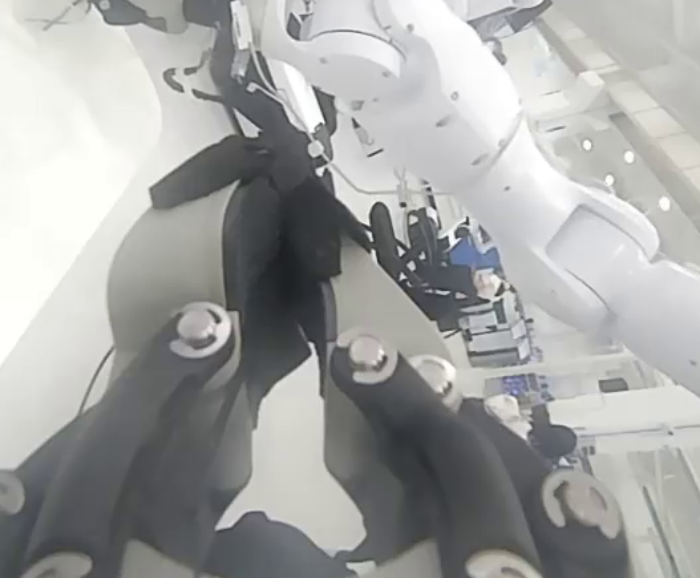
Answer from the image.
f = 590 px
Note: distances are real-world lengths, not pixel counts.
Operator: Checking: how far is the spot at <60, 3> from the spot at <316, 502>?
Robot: 2.307 meters
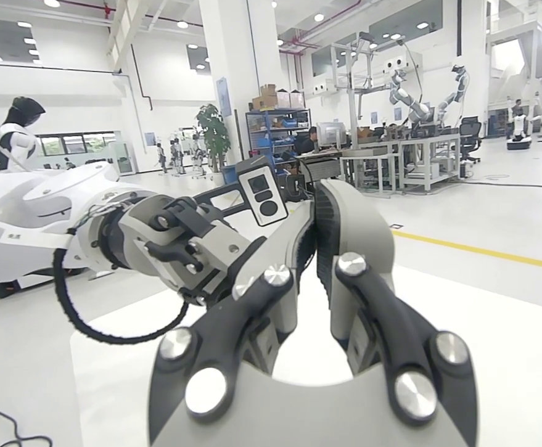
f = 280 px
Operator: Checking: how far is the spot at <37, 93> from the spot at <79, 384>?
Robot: 8.444 meters
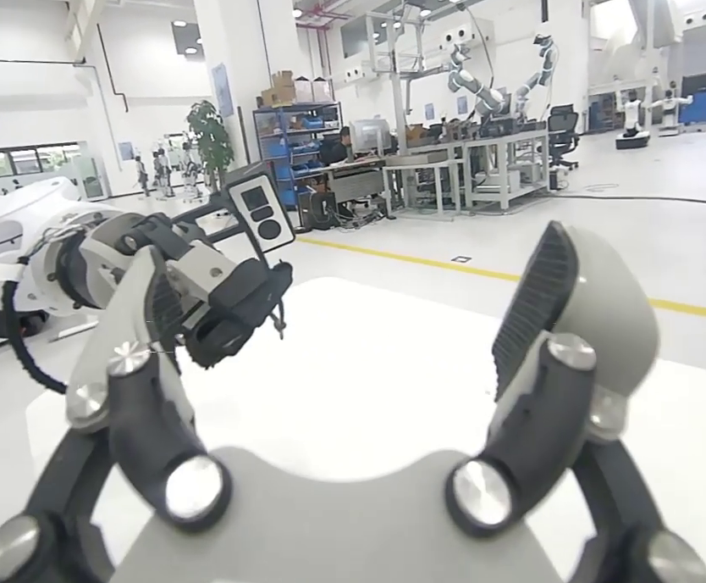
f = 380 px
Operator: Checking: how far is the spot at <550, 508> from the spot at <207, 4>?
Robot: 5.133 meters
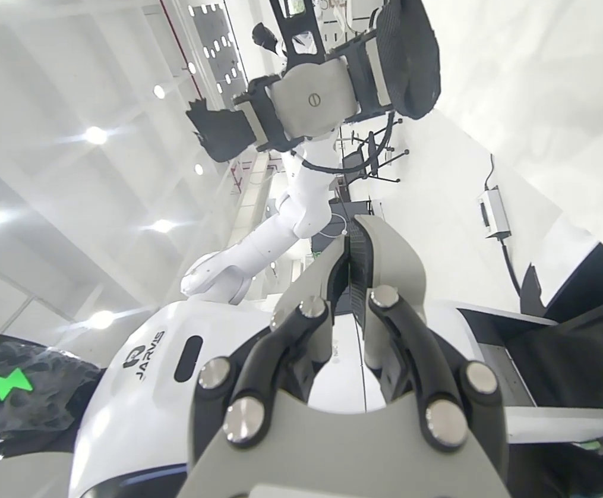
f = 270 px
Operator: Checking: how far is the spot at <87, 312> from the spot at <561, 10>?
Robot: 5.589 meters
